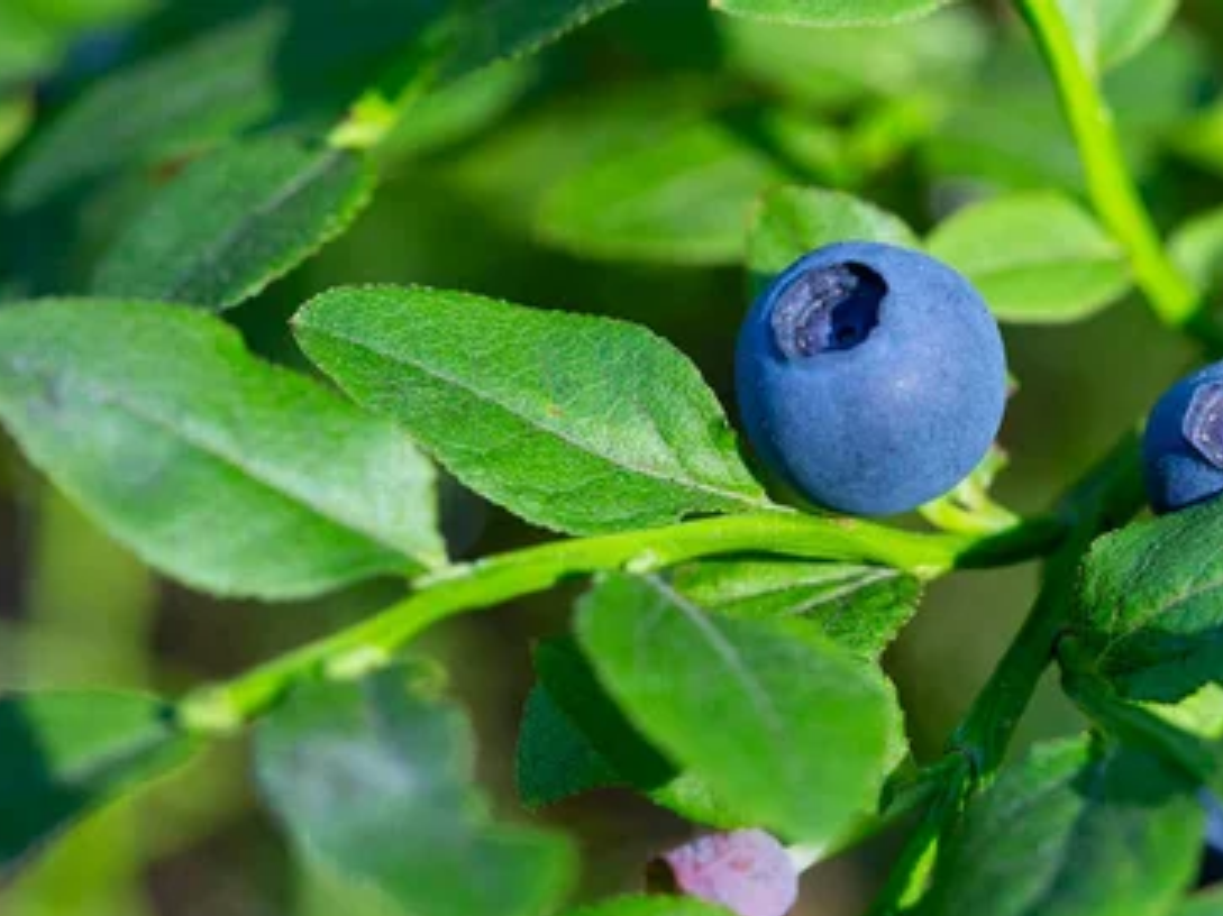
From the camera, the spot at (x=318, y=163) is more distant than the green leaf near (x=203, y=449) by 3.0 cm.
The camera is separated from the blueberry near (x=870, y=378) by 9.9 cm.
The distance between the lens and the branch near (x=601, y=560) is 9.8 cm.
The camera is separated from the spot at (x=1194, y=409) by 10.4 cm.
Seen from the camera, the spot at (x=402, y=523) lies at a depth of 9.6 cm.
